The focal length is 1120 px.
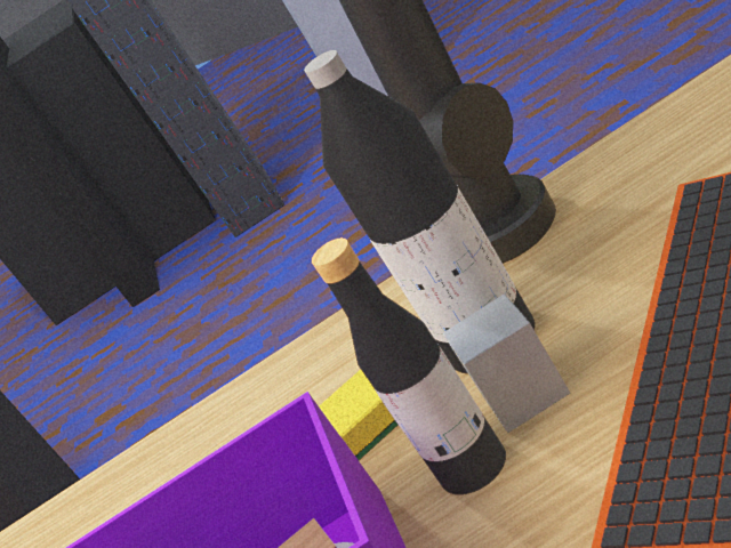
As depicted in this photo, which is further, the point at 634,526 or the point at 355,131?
the point at 355,131

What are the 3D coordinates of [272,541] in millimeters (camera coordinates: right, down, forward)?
(-78, 224, 936)

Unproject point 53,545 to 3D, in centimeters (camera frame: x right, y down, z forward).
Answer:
(-32.4, 28.1, 114.9)

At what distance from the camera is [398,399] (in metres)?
0.842

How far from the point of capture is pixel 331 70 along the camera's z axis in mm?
887

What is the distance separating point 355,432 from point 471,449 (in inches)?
5.81

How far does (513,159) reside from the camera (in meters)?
2.857

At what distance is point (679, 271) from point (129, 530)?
0.501m

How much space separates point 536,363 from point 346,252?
20.1 centimetres

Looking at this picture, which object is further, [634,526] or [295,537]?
[295,537]

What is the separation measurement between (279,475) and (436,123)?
0.365 meters

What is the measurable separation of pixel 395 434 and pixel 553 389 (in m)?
0.159

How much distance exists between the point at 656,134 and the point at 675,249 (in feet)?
0.793

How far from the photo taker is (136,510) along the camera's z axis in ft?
2.927

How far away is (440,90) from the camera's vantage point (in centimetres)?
106.3

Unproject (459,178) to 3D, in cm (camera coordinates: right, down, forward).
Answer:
(9.3, -9.4, 110.6)

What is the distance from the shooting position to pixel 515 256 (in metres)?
1.123

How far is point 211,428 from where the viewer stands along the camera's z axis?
117.0cm

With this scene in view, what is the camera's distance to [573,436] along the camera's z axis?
2.884ft

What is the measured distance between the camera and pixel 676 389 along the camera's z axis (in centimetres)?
83.6
